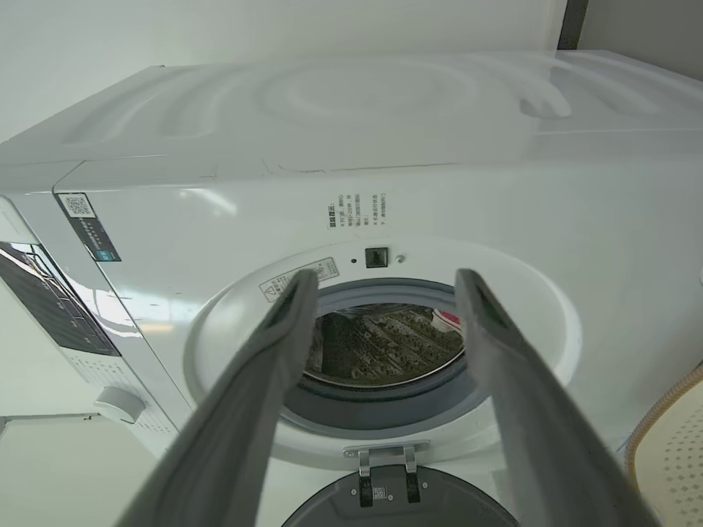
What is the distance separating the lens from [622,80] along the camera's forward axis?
463mm

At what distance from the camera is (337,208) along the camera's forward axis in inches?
11.44

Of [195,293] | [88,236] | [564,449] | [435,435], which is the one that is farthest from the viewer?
[435,435]

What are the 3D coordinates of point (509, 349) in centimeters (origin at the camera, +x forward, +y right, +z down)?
(7.8, 3.5, 1.9)

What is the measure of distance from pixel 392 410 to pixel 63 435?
160.9 cm

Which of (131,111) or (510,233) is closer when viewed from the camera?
(510,233)

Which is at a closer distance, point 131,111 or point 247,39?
point 131,111

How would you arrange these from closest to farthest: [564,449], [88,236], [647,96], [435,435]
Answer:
[564,449]
[88,236]
[647,96]
[435,435]

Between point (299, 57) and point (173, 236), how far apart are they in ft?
2.035

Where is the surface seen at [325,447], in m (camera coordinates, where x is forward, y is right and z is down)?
(0.604, -0.043, 0.305)

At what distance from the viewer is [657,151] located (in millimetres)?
272

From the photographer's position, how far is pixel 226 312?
38.7 centimetres

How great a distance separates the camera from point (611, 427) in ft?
1.859

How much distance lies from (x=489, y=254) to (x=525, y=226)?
0.041 m

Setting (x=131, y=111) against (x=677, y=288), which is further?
(x=131, y=111)

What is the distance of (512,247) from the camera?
31.7 centimetres

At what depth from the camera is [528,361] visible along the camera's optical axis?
0.243 feet

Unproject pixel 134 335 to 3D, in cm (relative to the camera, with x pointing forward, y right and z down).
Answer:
(38.9, -22.4, 7.4)

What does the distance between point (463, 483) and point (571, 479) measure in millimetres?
615

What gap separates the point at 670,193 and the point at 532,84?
247 mm

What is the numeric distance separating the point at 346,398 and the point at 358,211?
1.394ft

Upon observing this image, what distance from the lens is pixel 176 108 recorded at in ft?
1.432

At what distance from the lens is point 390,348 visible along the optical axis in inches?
32.39
